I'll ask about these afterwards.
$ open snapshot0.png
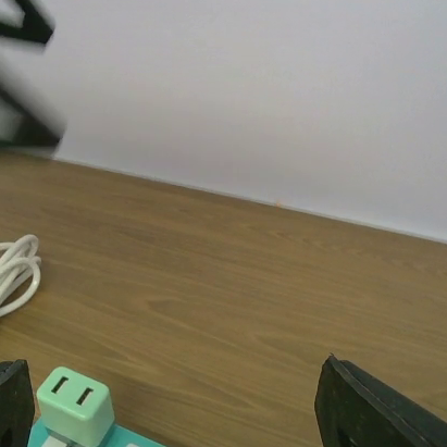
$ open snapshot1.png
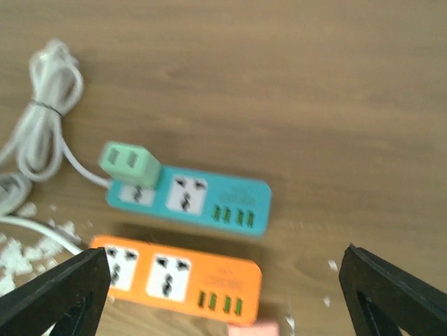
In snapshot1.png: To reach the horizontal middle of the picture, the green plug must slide right.
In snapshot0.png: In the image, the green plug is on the left.
